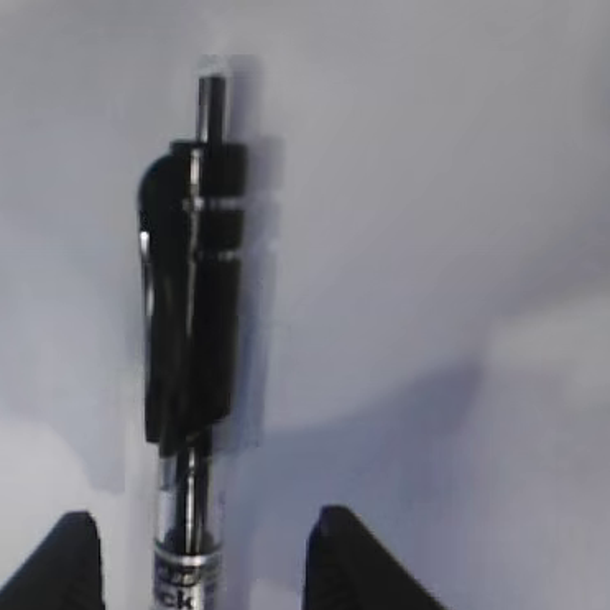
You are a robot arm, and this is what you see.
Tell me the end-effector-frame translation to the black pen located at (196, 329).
It's 0.000 metres to the left, 0.027 metres up and 0.015 metres forward.
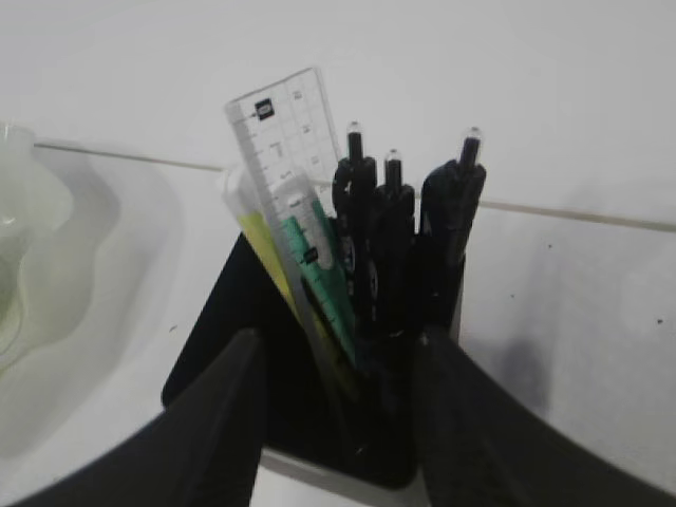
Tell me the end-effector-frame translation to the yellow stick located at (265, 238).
It's 0.021 metres to the left, 0.004 metres up and 0.049 metres forward.
